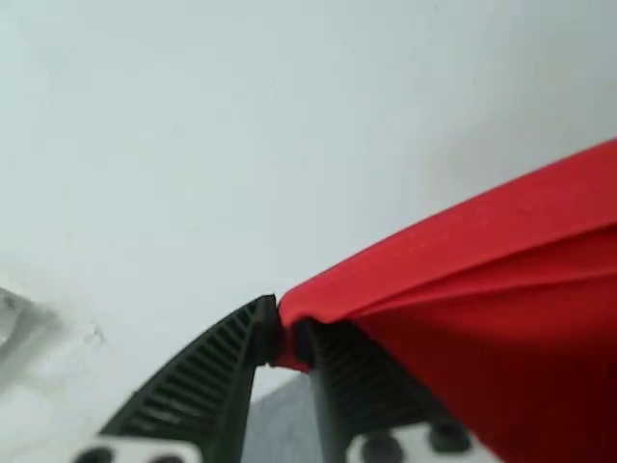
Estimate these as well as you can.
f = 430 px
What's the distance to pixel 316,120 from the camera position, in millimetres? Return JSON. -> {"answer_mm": 295}
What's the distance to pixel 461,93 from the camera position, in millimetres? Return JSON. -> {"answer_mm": 303}
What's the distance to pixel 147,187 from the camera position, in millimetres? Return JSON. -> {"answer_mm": 293}
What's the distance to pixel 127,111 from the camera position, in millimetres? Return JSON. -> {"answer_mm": 267}
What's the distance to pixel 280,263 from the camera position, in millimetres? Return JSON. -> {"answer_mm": 350}
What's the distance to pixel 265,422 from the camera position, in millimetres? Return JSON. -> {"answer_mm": 460}
